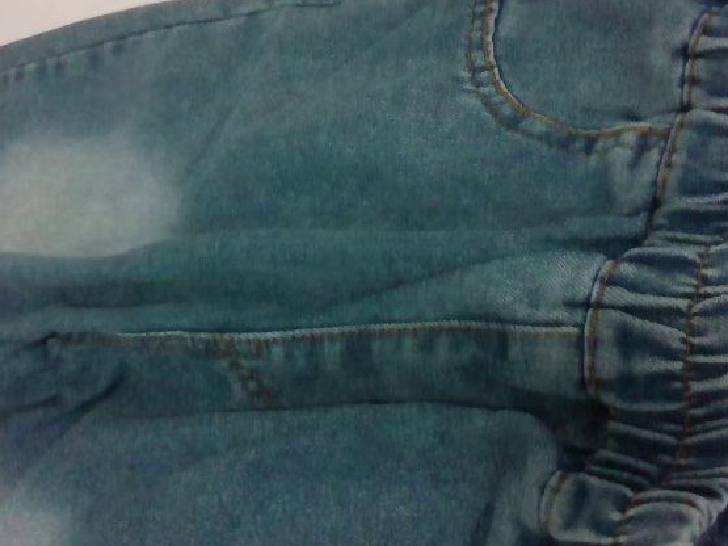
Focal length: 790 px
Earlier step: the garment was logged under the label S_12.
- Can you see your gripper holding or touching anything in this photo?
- No, no gripper is visible.
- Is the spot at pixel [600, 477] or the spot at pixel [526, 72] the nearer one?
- the spot at pixel [600, 477]
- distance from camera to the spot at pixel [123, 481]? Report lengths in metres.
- 0.327 m
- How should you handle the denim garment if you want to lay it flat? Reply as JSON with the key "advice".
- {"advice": "Grip the fabric firmly but gently, and pull it slowly to smooth out the folds without straining the seams."}
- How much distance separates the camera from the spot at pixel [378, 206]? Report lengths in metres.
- 0.302 m
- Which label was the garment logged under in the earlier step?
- S_12
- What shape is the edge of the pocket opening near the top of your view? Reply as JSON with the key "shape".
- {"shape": "curved"}
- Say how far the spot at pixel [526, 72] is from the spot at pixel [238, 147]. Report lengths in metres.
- 0.131 m
